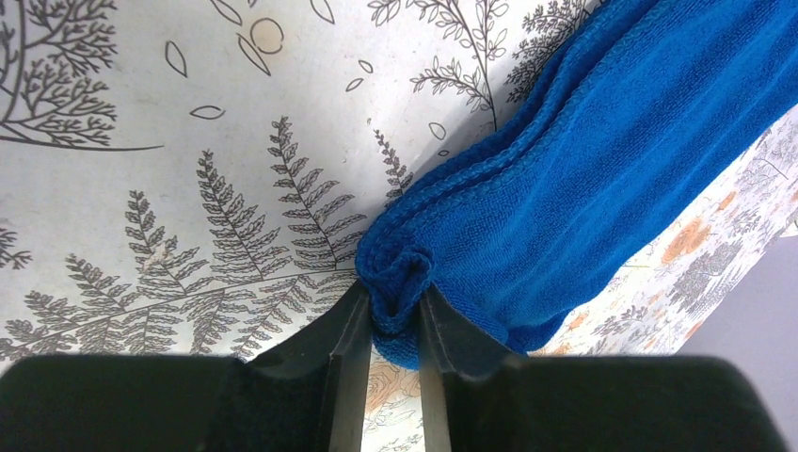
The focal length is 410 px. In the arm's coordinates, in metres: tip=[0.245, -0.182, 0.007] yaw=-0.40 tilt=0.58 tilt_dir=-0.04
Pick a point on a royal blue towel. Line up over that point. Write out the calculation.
Royal blue towel: at (517, 228)
Going straight down, the gripper lands at: (393, 283)
Gap right in the picture: about 0.056 m
Gap up in the picture: about 0.005 m
Picture right, in the arm's axes = (cos(yaw), sin(yaw)) = (cos(-0.40), sin(-0.40)) = (0.921, -0.389)
Picture up, in the arm's axes = (-sin(yaw), cos(yaw)) = (0.389, 0.921)
Move = gap right * picture right + gap up * picture up = 0.056 * (0.921, -0.389) + 0.005 * (0.389, 0.921) = (0.054, -0.017) m
New position = tip + move = (0.245, -0.182) + (0.054, -0.017) = (0.299, -0.199) m
Length of the move = sqrt(0.054^2 + (-0.017)^2) = 0.057 m
Lined up before moving (within 0.02 m)? 0.057 >= 0.02, so no
